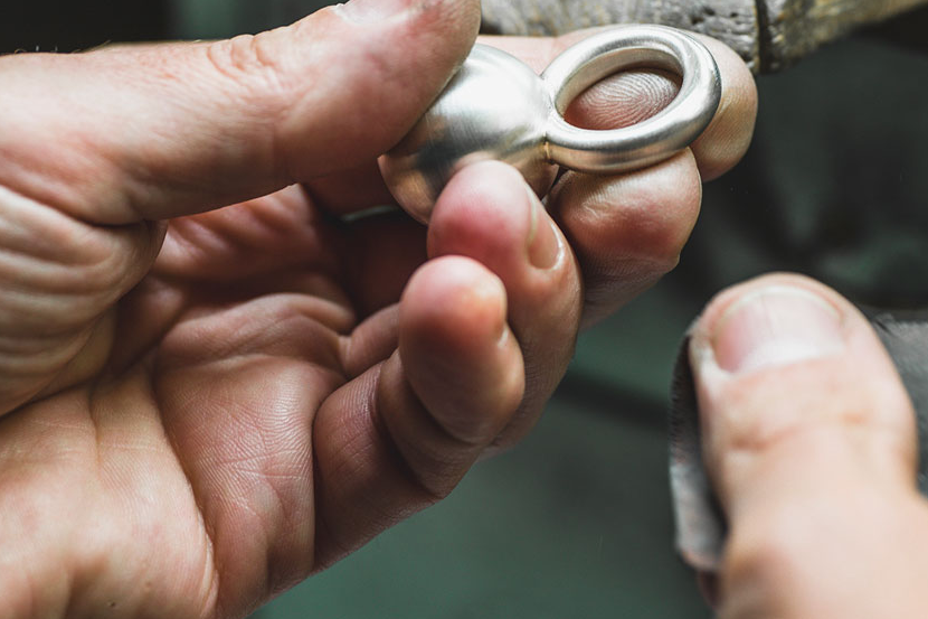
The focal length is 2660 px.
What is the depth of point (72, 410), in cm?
39.3
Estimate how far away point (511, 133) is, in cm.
35.9
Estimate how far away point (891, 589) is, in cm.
29.5
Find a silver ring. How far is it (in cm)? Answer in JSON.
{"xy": [641, 132], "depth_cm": 35.7}
